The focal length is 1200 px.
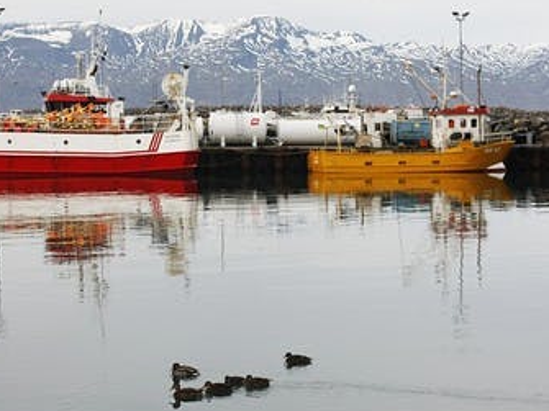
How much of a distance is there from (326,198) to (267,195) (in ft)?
18.7

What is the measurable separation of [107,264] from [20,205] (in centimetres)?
2457

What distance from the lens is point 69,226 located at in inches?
1851

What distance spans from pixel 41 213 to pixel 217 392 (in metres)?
35.7

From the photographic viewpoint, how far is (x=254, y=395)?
19430 mm

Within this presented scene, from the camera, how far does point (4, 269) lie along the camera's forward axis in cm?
3471

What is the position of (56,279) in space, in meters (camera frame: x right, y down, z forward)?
(-5.86, 1.98, 32.47)

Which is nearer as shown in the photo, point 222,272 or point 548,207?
point 222,272

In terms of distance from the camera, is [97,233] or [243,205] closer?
[97,233]

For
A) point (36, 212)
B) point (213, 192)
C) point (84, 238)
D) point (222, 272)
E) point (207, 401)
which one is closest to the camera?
point (207, 401)

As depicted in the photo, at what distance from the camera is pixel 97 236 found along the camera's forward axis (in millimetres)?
43434

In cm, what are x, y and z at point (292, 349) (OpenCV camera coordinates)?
(34, 274, 2295)

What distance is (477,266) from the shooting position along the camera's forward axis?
3488cm

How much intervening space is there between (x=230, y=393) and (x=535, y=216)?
112 ft

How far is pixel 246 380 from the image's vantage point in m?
19.9

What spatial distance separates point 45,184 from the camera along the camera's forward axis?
259 feet

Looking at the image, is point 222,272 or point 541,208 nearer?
point 222,272

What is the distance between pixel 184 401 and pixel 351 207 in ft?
129

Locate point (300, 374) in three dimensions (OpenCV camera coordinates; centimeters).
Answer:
(45, 292, 2086)

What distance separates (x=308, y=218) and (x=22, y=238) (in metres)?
13.7

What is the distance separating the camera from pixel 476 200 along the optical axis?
62.0m

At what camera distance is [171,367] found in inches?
847

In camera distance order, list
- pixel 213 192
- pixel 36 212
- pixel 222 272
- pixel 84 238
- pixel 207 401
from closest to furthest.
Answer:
pixel 207 401 < pixel 222 272 < pixel 84 238 < pixel 36 212 < pixel 213 192
